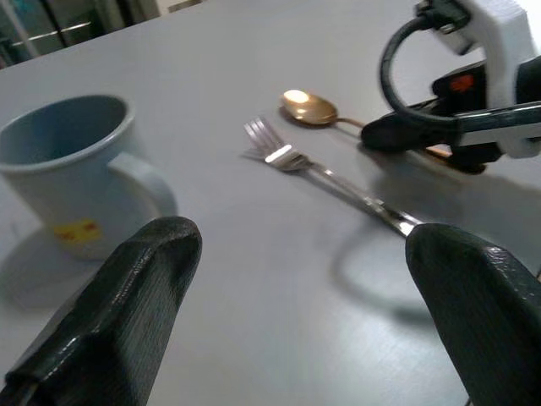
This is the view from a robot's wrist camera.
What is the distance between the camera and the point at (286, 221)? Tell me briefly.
Close to 230 millimetres.
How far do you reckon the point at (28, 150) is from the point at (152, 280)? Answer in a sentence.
That's roughly 196 millimetres.
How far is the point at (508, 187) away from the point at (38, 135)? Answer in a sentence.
It comes to 309 millimetres.
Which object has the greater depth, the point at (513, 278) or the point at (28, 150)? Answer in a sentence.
I'd go with the point at (28, 150).
